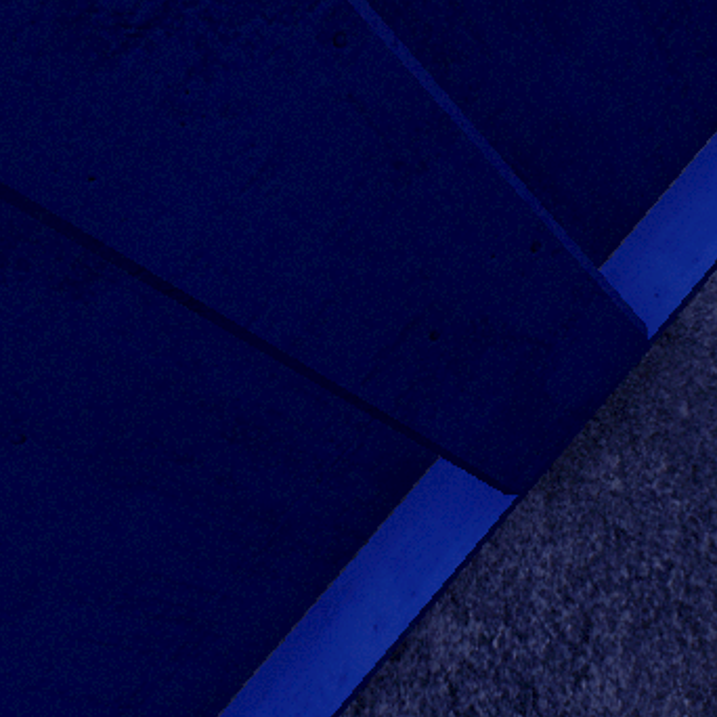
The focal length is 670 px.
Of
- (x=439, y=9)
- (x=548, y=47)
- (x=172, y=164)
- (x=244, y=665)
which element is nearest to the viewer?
(x=172, y=164)

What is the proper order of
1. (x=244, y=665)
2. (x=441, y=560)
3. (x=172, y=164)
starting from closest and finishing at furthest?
(x=172, y=164) < (x=441, y=560) < (x=244, y=665)

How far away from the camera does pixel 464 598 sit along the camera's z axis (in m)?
3.08

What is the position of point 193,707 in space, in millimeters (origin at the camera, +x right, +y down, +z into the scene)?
(-737, 1625, 3659)

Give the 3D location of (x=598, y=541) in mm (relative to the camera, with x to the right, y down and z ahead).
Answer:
(987, 733, 2737)

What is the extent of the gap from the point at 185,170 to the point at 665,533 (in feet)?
7.04

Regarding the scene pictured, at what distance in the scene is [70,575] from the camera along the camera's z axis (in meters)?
2.98

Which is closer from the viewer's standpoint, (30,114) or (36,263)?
(30,114)

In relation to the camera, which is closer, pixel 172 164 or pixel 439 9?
pixel 172 164

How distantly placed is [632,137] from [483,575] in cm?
211

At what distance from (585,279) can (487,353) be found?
19.6 inches

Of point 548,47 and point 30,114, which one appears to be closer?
point 30,114

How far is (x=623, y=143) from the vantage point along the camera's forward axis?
2.90 meters

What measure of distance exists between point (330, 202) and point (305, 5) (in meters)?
0.55

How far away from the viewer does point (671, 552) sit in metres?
2.51

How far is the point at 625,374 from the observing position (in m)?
2.94

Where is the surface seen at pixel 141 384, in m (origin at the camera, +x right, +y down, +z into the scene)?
(-0.77, 0.07, 2.66)

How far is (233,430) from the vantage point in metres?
2.92

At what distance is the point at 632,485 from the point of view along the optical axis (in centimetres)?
273

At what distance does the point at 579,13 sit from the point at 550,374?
150 centimetres

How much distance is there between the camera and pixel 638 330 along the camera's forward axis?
283 centimetres

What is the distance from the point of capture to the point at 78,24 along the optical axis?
1554 mm

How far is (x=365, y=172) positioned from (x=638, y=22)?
5.29ft
